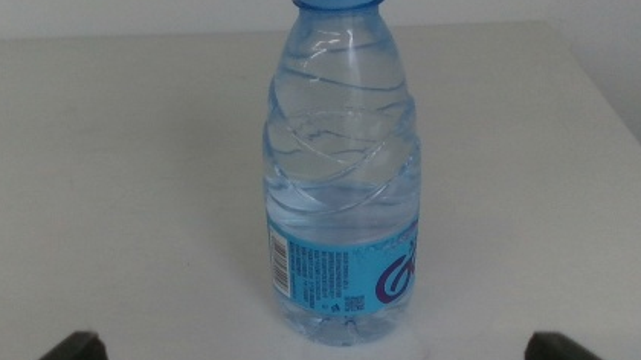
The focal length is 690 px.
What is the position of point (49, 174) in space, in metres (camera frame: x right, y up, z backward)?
(-0.169, 0.003, -0.424)

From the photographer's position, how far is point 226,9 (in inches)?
23.68

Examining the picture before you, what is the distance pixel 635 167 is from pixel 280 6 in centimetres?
31.9

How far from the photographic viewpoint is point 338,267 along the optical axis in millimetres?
275

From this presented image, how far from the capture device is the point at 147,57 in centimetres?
56.7

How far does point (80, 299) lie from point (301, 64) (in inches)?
6.79

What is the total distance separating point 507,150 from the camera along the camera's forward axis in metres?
0.442

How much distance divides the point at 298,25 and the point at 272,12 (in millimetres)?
373

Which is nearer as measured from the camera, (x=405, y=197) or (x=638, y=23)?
(x=405, y=197)

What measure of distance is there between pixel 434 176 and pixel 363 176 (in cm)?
16.9

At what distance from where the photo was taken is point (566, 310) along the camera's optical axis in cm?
32.4

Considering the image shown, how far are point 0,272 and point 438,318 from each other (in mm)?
222

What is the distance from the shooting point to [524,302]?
328mm

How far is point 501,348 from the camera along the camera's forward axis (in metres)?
0.304

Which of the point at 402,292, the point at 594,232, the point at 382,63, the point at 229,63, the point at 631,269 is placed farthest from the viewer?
the point at 229,63

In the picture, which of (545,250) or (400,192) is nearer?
(400,192)

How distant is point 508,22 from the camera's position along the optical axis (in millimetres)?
615

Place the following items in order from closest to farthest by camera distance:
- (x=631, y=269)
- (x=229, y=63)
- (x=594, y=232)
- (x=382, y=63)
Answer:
(x=382, y=63)
(x=631, y=269)
(x=594, y=232)
(x=229, y=63)

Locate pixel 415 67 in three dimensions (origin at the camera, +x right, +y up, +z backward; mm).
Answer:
(74, 87, -544)

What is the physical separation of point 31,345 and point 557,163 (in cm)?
31.2

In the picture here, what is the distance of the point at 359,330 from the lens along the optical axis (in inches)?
11.67

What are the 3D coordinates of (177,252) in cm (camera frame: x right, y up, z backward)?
(-7.5, -3.8, -36.1)

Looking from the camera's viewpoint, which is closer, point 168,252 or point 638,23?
point 168,252
